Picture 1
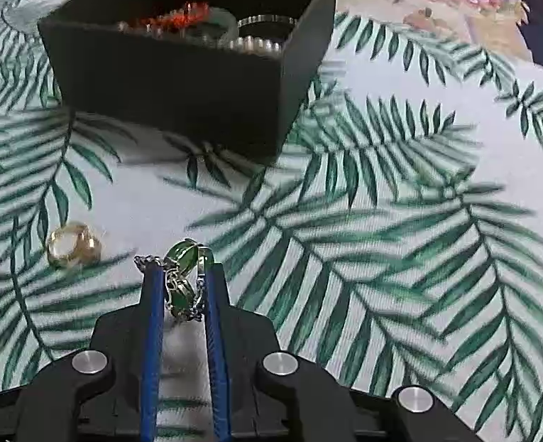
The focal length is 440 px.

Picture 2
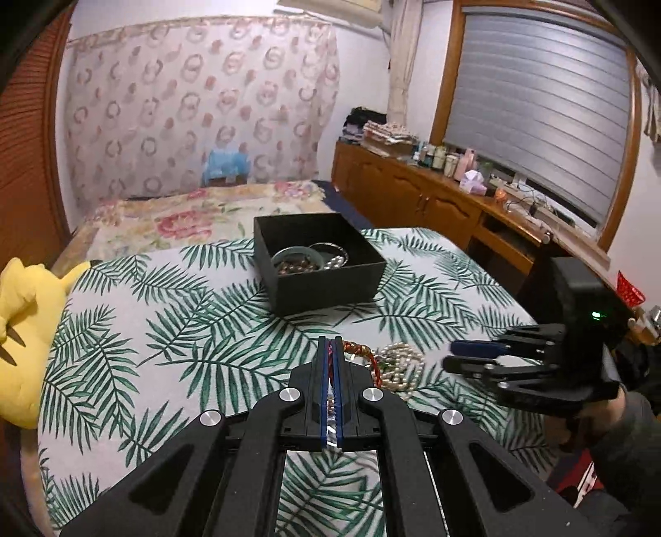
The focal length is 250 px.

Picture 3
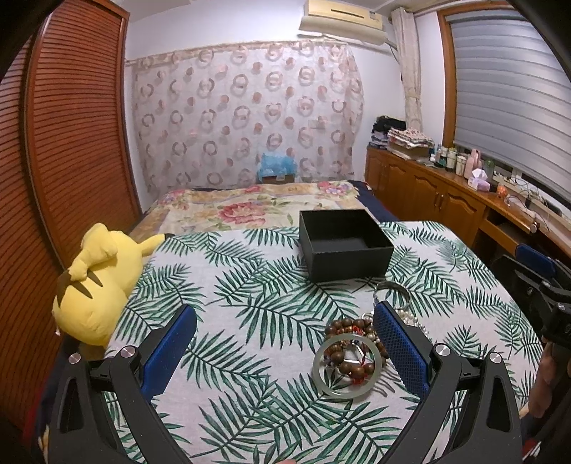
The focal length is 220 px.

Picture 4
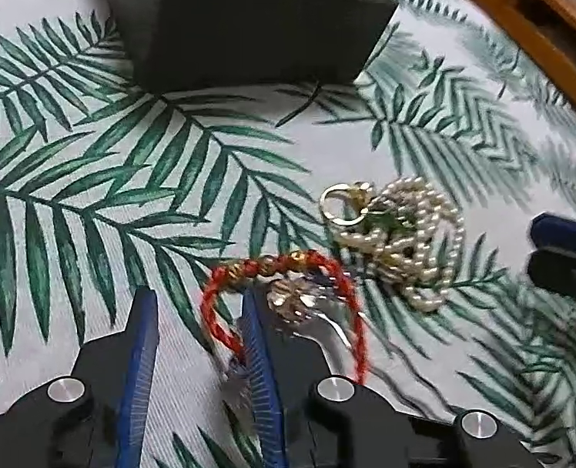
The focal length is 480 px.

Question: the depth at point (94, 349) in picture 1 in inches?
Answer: 3.3 inches

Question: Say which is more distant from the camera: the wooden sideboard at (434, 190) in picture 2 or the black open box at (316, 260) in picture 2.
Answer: The wooden sideboard

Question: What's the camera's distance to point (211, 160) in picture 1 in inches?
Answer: 8.0 inches

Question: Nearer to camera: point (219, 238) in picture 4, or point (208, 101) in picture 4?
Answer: Point (219, 238) in picture 4

